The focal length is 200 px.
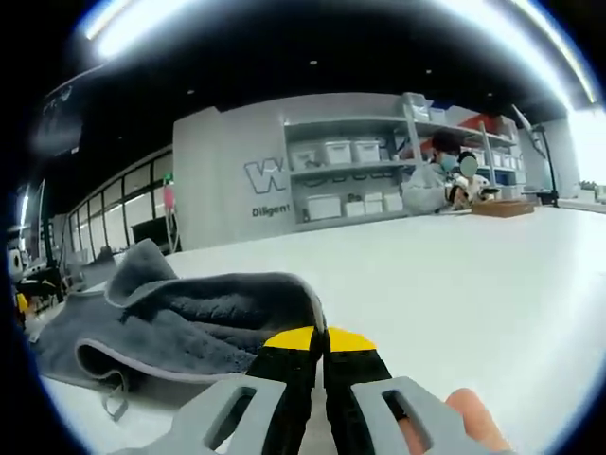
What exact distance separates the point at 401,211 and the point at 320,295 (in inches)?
89.77

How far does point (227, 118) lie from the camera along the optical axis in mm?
2348

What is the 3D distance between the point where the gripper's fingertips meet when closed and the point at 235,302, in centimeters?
8.9

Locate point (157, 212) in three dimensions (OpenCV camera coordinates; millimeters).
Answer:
(-2955, -456, 2904)

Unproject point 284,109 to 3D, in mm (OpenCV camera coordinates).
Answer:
(-433, -1824, 2433)

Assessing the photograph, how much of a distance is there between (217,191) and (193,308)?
266.5cm

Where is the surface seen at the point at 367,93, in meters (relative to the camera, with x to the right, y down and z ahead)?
(0.828, -2.243, 2.469)

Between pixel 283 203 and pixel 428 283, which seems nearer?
pixel 428 283

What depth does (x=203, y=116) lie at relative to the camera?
222.2 centimetres

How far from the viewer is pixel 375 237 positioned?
597mm

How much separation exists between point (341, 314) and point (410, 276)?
128mm

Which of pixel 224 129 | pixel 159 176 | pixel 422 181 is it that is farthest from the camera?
pixel 159 176

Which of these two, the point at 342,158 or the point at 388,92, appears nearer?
the point at 342,158

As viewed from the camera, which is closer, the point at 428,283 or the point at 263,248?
the point at 428,283

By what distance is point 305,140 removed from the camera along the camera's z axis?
8.103ft

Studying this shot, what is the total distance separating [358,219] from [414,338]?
217.2cm

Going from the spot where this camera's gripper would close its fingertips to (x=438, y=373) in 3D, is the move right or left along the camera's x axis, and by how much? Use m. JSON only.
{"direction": "right", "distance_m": 0.070}

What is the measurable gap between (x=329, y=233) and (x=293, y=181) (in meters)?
1.926

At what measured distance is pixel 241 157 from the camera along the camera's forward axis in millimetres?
2468

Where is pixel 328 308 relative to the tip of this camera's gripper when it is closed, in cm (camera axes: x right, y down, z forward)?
(0.4, 2.6, 9.0)

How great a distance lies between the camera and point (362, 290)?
9.80 inches

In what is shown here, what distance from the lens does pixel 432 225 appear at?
655mm

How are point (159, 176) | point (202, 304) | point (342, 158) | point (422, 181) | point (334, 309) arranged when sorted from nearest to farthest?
point (202, 304) → point (334, 309) → point (422, 181) → point (342, 158) → point (159, 176)

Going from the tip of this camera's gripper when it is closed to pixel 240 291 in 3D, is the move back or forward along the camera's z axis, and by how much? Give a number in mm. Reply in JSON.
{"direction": "forward", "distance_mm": 37}

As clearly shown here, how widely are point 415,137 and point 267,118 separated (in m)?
1.980

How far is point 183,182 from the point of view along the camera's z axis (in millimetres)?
2290

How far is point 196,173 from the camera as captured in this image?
2.334 m
